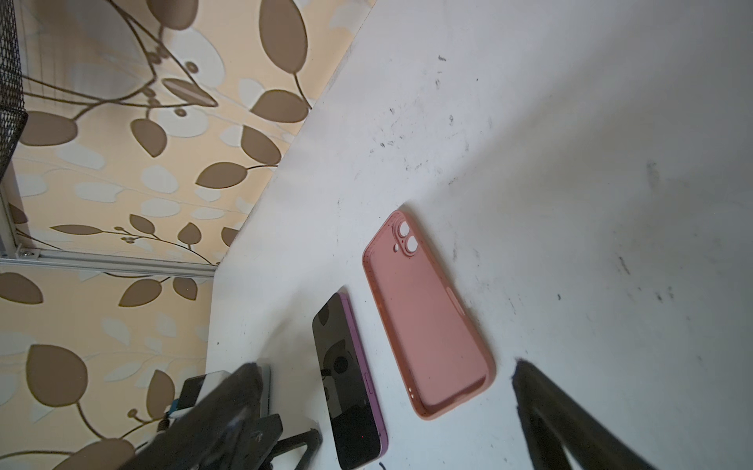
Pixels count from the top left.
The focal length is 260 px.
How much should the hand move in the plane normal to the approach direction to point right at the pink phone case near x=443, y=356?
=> Right: 43 millimeters, then down: 76 millimeters.
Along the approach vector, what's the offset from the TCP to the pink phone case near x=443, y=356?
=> 72 millimeters.
